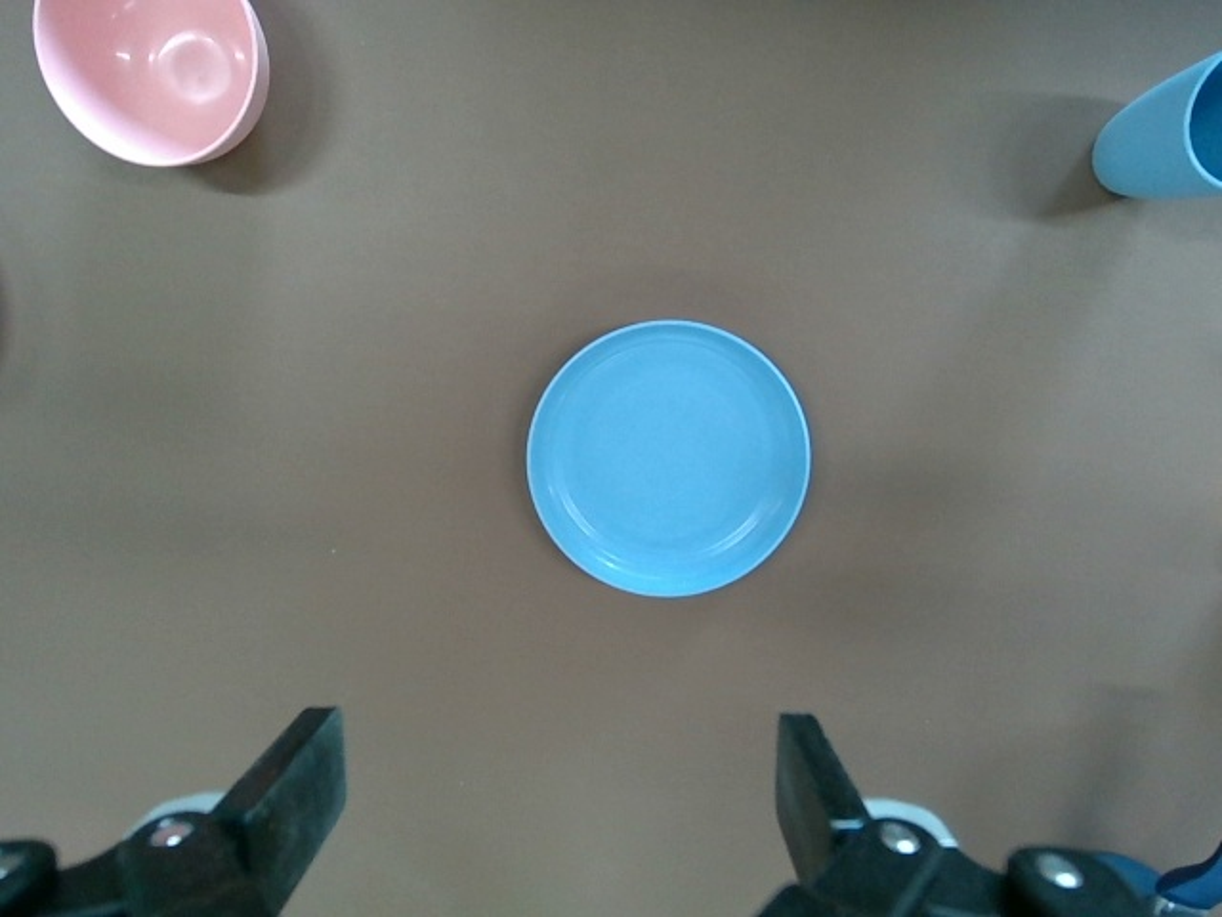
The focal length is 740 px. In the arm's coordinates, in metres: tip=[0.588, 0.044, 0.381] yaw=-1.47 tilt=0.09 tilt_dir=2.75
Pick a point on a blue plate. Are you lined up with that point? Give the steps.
Blue plate: at (669, 449)
Going straight down, the gripper lands at: (617, 443)
Gap right in the picture: about 0.038 m
Gap up in the picture: about -0.005 m
Picture right, in the arm's axes = (cos(yaw), sin(yaw)) = (cos(-1.47), sin(-1.47)) = (0.101, -0.995)
Picture up, in the arm's axes = (-sin(yaw), cos(yaw)) = (0.995, 0.101)
Move = gap right * picture right + gap up * picture up = 0.038 * (0.101, -0.995) + (-0.005) * (0.995, 0.101) = (-0.001, -0.038) m
New position = tip + move = (0.588, 0.044) + (-0.001, -0.038) = (0.587, 0.006) m
Length of the move = sqrt((-0.001)^2 + (-0.038)^2) = 0.038 m
Lined up (within 0.02 m)? 0.038 >= 0.02, so no
